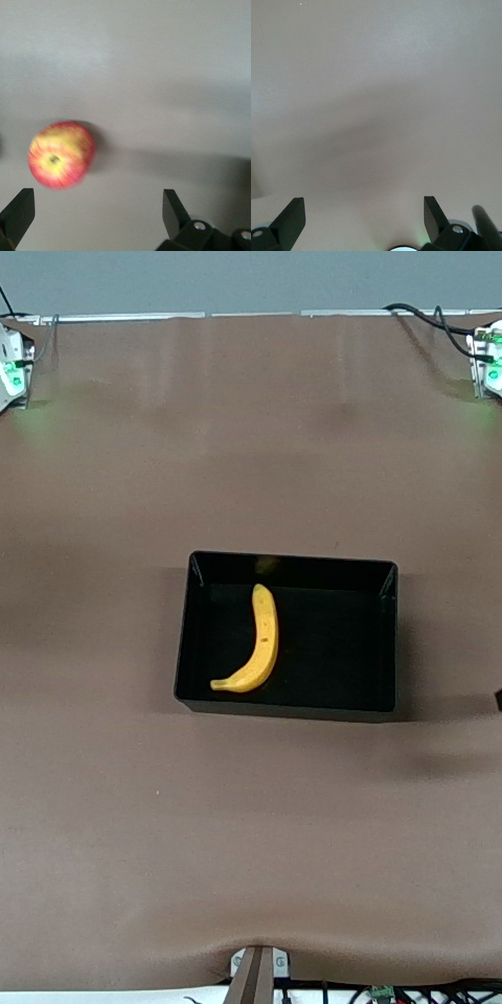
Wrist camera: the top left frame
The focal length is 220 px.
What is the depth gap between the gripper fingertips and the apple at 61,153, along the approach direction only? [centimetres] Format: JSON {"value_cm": 6.5}
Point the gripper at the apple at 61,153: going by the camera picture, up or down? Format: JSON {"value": "up"}
